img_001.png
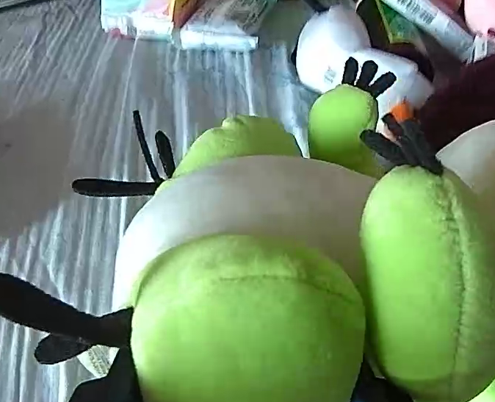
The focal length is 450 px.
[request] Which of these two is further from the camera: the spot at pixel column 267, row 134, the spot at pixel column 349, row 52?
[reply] The spot at pixel column 349, row 52 is more distant.
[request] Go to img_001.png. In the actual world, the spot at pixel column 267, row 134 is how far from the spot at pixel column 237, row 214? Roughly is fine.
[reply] I'd say 3 inches.
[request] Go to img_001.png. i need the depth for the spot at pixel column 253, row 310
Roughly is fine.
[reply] I'd say 3 inches.
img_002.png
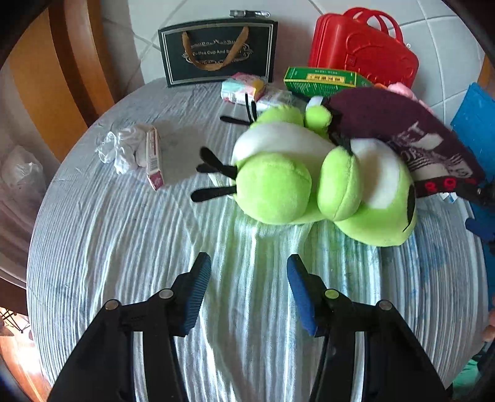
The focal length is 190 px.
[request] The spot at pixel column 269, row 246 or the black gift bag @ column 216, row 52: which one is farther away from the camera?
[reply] Probably the black gift bag @ column 216, row 52.
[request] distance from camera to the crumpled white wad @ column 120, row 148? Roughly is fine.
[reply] Its depth is about 10 inches.
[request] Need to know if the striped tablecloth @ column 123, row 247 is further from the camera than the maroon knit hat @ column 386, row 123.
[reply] yes
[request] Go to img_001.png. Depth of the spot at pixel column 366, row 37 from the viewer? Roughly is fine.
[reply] Around 12 inches.
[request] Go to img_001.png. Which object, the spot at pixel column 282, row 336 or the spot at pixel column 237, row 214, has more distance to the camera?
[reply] The spot at pixel column 237, row 214 is further away.
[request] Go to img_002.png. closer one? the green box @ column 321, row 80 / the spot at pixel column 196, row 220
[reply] the spot at pixel column 196, row 220
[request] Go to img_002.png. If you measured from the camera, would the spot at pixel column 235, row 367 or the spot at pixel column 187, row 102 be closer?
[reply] Going with the spot at pixel column 235, row 367.
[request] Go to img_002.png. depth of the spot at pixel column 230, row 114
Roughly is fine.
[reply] Around 13 inches.
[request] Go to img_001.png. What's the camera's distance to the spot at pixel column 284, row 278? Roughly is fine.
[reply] Depth: 3 inches.
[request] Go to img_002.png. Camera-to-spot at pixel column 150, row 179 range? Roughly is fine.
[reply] Approximately 8 inches.
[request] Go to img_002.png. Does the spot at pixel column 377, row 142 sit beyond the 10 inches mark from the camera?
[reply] no
